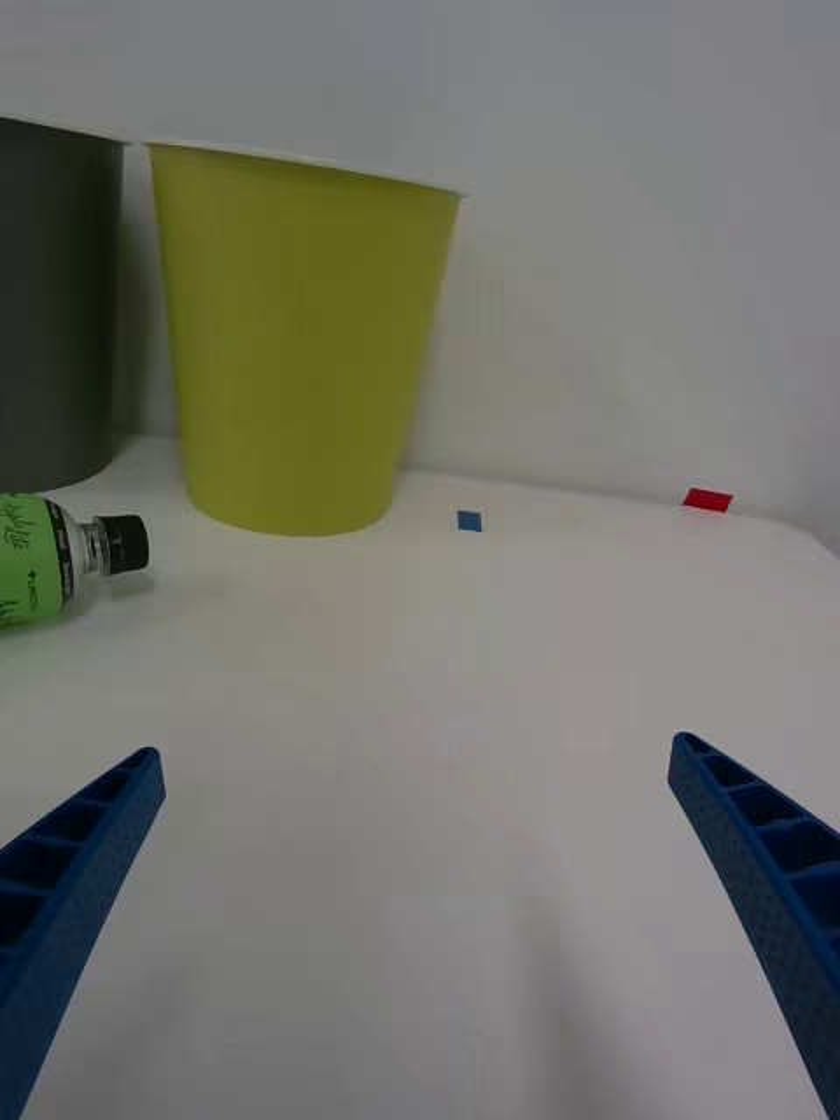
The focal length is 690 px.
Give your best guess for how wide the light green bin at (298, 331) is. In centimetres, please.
It's about 17.0 centimetres across.
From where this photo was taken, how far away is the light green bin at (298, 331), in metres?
Depth: 0.405 metres.
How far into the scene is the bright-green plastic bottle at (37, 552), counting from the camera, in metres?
The bright-green plastic bottle at (37, 552) sits about 0.320 metres away.
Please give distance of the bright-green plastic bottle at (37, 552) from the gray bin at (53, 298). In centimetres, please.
They're about 20.4 centimetres apart.
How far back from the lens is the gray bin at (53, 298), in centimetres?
43.1 centimetres.
